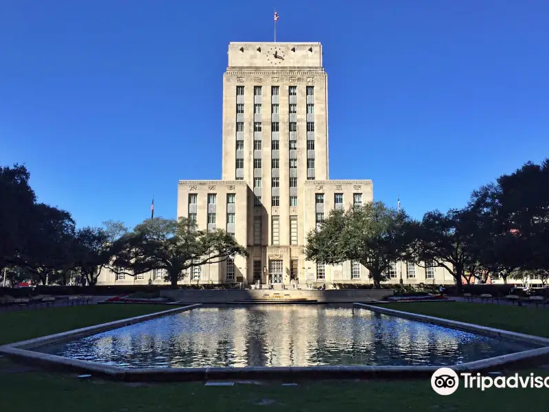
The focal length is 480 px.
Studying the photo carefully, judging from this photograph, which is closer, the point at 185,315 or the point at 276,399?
the point at 276,399

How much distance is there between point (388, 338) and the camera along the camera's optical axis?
16404mm

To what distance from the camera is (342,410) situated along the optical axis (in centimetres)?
703

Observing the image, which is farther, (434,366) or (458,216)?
(458,216)

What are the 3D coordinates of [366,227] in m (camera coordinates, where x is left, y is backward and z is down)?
(-10.54, -54.36, 2.48)

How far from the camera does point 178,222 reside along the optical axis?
6202 cm

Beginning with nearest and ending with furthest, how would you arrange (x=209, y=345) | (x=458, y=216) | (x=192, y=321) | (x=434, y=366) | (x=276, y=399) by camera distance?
(x=276, y=399) → (x=434, y=366) → (x=209, y=345) → (x=192, y=321) → (x=458, y=216)

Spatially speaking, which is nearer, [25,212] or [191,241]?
[25,212]

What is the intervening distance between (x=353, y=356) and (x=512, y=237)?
105 ft

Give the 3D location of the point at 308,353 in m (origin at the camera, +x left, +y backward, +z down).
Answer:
(-0.92, -12.85, 3.97)

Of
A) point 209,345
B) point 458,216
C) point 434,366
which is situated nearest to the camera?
point 434,366

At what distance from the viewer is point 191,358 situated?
39.8 feet

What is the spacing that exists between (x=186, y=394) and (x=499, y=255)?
3800cm

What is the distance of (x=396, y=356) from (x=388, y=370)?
115 inches

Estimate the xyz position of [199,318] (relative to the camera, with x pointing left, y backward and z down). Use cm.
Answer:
(398, -2522, 598)

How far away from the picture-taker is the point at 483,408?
7173 mm

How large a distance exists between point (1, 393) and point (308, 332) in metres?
11.8

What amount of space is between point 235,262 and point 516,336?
219 feet

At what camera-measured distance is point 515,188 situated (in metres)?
41.6

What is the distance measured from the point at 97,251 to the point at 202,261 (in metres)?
14.4

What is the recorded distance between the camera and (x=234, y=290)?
45078 millimetres

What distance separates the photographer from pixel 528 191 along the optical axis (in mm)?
37882

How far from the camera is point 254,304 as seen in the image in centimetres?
4054
